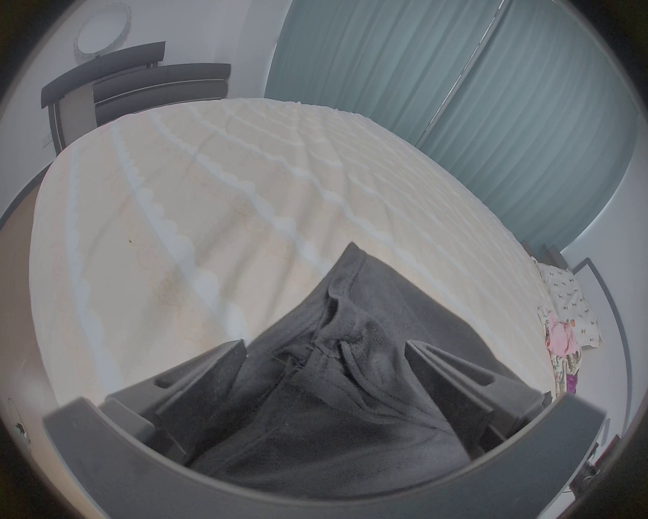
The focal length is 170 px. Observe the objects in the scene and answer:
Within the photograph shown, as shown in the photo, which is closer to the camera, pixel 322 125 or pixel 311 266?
pixel 311 266

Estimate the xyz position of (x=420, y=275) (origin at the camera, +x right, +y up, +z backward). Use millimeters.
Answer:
(104, -18, -173)

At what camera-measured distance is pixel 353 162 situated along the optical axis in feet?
0.957

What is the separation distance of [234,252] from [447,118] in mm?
1602

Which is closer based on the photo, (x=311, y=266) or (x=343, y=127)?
(x=311, y=266)

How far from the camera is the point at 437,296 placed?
0.165 meters

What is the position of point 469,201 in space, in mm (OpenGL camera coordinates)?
(620, 242, -584)

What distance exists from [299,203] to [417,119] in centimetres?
150.4

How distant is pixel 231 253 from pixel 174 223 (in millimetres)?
54

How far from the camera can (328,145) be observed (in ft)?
0.946

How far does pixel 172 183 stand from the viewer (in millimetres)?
128

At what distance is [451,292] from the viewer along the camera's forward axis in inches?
6.97

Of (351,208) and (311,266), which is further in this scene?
(351,208)

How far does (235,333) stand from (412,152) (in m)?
0.930

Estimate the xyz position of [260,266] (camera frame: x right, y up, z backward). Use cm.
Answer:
(-4.3, -0.5, -11.6)

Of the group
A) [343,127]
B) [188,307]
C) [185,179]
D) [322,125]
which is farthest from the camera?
[343,127]

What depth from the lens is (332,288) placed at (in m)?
0.123

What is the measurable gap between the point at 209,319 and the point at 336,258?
10.1cm

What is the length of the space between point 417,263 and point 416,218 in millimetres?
101

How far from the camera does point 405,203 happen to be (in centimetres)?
26.1

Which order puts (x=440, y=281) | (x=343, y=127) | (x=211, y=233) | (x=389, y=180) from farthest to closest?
(x=343, y=127) → (x=389, y=180) → (x=440, y=281) → (x=211, y=233)

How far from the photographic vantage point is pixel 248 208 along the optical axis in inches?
5.57

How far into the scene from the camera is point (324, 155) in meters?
0.260
